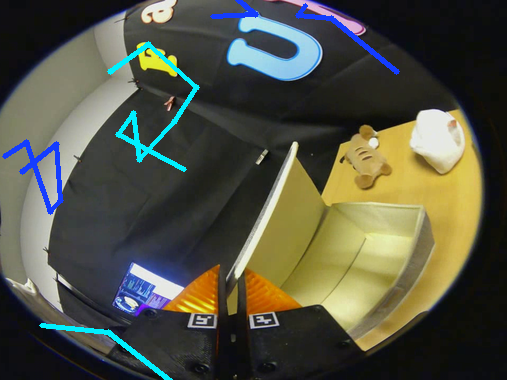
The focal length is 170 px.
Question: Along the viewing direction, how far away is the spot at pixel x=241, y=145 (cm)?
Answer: 101.9 centimeters

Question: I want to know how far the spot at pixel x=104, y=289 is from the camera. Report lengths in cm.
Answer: 67.8 centimeters

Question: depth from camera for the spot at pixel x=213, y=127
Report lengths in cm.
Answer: 101.9 centimeters

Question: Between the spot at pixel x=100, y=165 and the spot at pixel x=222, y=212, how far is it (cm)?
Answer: 96.0 centimeters

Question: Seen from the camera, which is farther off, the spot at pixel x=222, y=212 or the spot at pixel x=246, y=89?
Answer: the spot at pixel x=222, y=212

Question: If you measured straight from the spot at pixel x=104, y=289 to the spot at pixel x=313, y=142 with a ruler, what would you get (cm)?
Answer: 177.5 centimeters

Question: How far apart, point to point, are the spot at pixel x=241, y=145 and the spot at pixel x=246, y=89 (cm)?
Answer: 40.6 centimeters

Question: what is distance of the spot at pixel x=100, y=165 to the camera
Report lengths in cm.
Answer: 84.8 centimeters

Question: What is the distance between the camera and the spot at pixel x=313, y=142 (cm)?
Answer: 84.0 centimeters

